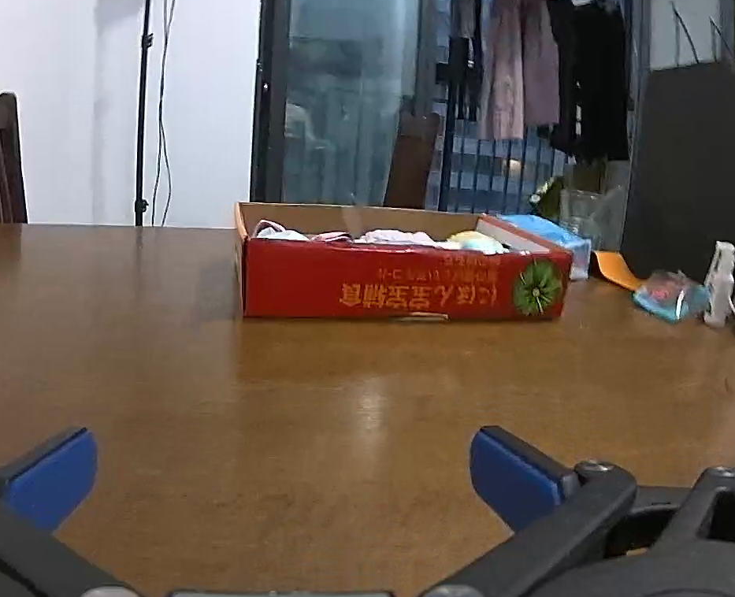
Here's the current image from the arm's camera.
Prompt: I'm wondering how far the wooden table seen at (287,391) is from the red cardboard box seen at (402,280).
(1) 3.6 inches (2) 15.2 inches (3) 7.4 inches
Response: (3)

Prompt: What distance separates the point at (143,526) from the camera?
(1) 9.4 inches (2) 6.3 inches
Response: (1)

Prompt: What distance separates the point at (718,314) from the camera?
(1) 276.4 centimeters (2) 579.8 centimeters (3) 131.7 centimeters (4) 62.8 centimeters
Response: (4)

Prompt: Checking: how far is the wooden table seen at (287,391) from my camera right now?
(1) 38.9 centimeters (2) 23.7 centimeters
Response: (1)

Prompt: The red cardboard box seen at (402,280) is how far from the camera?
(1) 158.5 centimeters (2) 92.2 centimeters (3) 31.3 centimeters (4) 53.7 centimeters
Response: (4)

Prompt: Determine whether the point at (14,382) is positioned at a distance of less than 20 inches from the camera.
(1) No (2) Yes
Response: (2)

